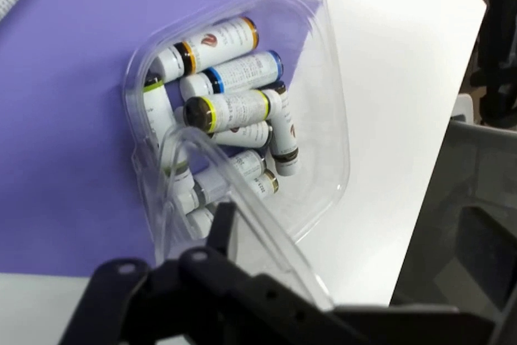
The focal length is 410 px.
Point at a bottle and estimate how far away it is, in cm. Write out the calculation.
Location: (228, 40)
Edges: (198, 34), (211, 66)
Size in the image = sqrt((211 - 198)^2 + (66 - 34)^2) = 35 px
Physical size ≈ 2.2 cm
Distance from the camera = focal length * physical size / size in the image = 410 * 2.2 / 35 = 25.8 cm
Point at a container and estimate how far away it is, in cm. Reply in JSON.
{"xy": [282, 2], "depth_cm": 32.4}
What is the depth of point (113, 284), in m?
0.100
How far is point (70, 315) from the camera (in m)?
0.275
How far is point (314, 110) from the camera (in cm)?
38.5
